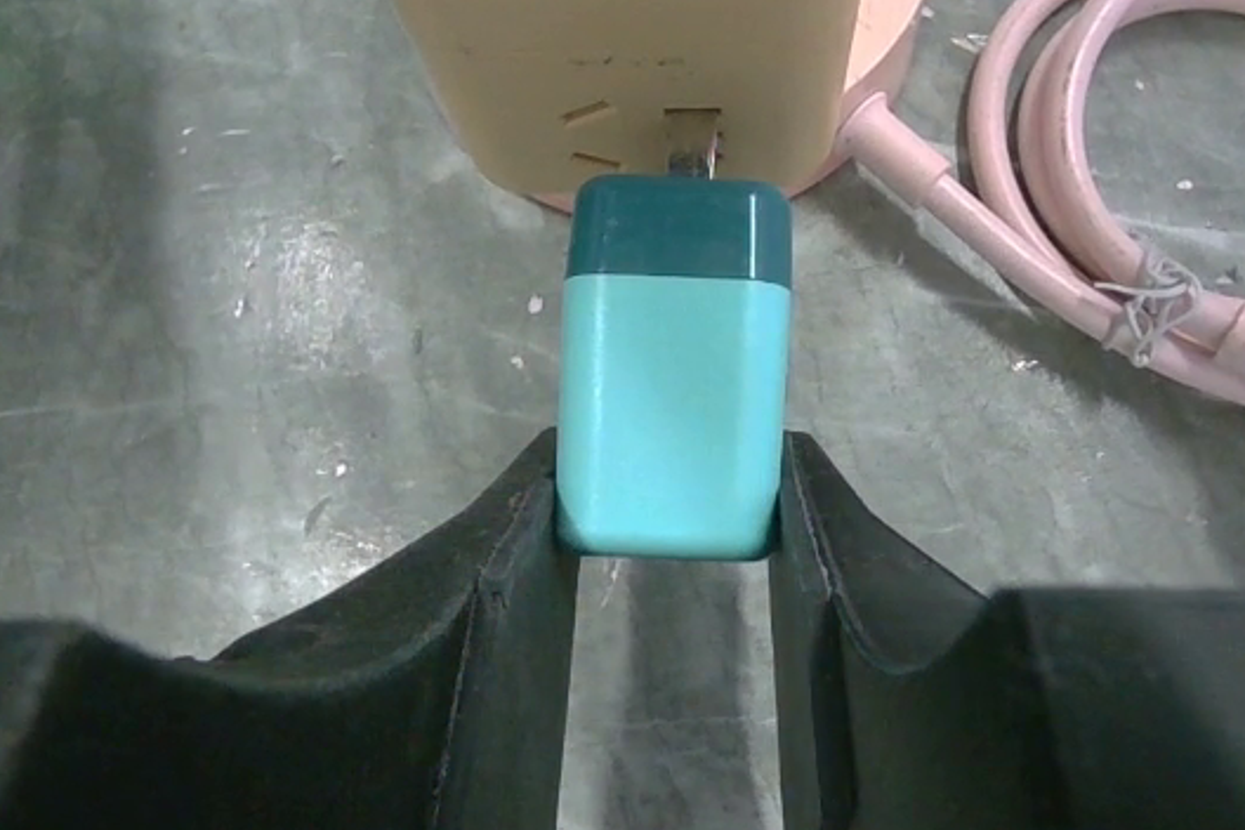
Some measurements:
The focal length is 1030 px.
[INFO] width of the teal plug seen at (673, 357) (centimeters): 2.6
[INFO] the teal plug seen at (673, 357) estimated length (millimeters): 44
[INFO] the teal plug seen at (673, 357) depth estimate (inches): 4.6
